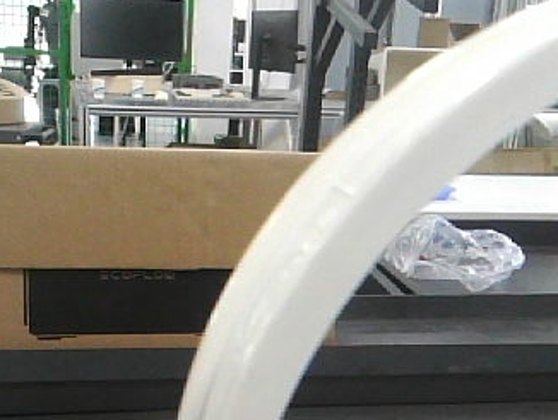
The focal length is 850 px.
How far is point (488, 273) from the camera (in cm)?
164.4
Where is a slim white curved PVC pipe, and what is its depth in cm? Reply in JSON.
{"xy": [384, 168], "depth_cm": 8.7}
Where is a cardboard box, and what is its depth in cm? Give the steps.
Pixel: (50, 247)
Opposite edges: (111, 149), (111, 345)
Span in pixels = 345 - 149 = 196 px
Physical span ~ 21.3 cm
Distance from the camera = focal length * physical span / span in pixels = 850 * 21.3 / 196 = 92.4 cm
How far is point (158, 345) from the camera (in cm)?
93.4
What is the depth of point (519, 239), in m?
2.00
